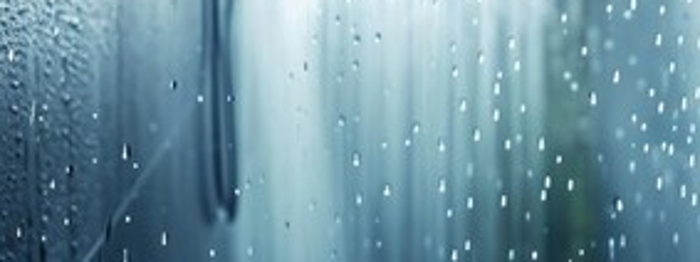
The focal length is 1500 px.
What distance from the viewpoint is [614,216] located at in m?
2.33

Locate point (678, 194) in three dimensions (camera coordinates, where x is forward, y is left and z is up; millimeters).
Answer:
(2319, -495, -96)

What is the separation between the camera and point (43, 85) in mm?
1056

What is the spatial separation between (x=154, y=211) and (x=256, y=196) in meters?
0.62

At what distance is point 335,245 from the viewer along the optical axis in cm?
237

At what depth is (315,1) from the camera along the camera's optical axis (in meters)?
2.33

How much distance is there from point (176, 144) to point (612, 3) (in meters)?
0.73

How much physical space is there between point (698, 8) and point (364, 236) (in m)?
0.61

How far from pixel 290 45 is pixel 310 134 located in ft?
0.47

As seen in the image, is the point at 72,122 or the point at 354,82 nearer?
the point at 72,122

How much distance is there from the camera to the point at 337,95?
2.35m

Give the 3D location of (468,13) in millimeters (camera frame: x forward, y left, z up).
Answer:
(2332, -181, 180)

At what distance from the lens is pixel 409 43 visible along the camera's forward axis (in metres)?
2.34

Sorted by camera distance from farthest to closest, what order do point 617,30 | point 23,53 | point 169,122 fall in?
point 617,30, point 169,122, point 23,53

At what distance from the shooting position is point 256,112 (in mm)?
2353

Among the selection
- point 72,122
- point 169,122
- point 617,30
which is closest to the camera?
point 72,122

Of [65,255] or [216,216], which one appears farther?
[216,216]

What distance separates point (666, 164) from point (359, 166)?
46 centimetres

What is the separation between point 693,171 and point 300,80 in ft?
2.00

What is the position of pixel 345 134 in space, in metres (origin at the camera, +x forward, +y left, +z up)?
(2.36, 0.01, -0.01)

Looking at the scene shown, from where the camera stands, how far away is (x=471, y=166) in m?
2.34

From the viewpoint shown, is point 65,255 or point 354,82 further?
point 354,82

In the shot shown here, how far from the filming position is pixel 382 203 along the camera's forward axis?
7.74ft
